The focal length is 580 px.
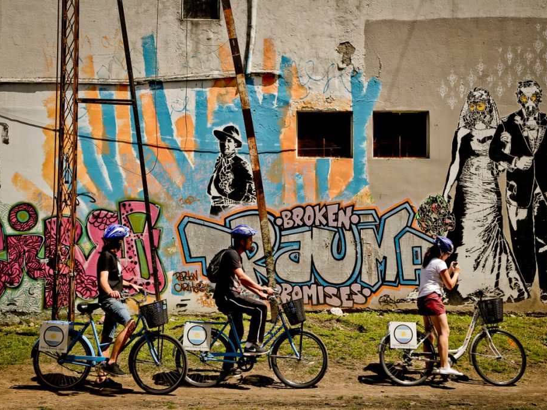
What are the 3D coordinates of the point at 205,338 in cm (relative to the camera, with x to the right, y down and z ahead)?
(-83, 163, 706)

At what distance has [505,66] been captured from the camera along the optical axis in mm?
11185

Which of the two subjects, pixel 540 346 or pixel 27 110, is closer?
pixel 540 346

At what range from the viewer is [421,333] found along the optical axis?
743 centimetres

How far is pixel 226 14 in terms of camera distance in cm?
888

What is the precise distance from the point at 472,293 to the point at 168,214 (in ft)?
19.7

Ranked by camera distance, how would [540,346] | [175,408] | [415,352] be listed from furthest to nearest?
[540,346] > [415,352] > [175,408]

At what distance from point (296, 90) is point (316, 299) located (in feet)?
13.1

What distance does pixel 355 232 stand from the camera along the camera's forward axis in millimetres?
11046

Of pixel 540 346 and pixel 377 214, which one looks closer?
pixel 540 346

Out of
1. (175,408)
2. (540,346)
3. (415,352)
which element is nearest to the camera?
(175,408)

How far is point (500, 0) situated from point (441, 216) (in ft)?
14.2

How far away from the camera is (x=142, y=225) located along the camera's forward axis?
10999mm

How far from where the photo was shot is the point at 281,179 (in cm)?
1106

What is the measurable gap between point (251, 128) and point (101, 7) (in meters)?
4.45

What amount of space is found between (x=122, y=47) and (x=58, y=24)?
1.24 m

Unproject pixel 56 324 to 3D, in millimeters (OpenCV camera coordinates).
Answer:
(-2539, 1400, 6808)

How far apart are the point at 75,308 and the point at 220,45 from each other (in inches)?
226

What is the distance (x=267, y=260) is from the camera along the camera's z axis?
9.09 meters

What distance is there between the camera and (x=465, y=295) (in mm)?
11127

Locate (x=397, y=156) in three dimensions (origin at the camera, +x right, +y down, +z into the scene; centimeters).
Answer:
(243, -96, 1139)

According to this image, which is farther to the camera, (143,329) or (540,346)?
(540,346)

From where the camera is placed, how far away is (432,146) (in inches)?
440
